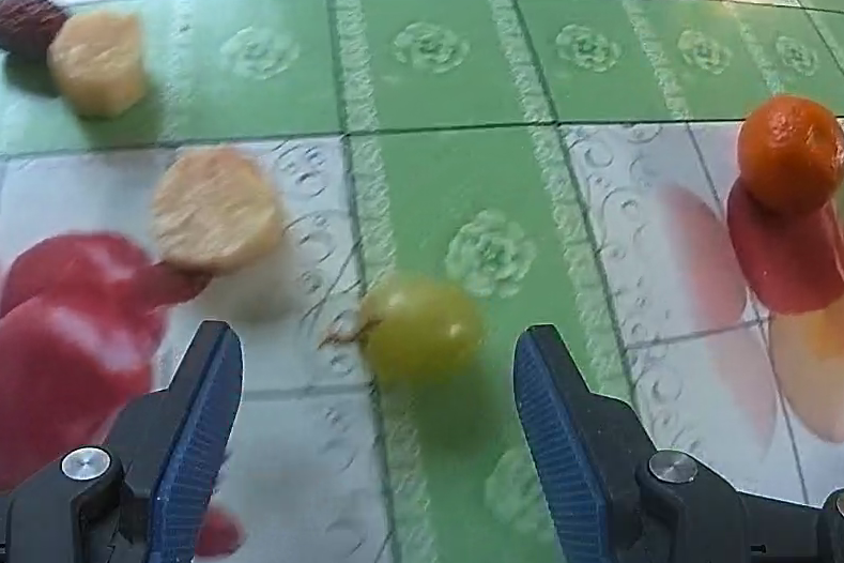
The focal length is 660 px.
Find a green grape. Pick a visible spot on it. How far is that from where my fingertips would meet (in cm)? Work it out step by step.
Where the fingertips would meet: at (373, 356), depth ≈ 13.1 cm
Green grape: at (422, 328), depth ≈ 13.3 cm
Forward = object depth − fingertip depth = 13.3 − 13.1 = 0.2 cm
Right of the fingertips ≈ 1.0 cm
Down from the fingertips ≈ -0.5 cm
Straight-line distance = √(forward² + right² + down²) = √(0.2² + 1.0² + (-0.5)²) = 1.1 cm
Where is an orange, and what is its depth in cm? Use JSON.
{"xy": [789, 139], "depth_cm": 15.9}
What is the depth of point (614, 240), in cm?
16.6
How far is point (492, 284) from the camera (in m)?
0.156
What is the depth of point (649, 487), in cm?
7.3
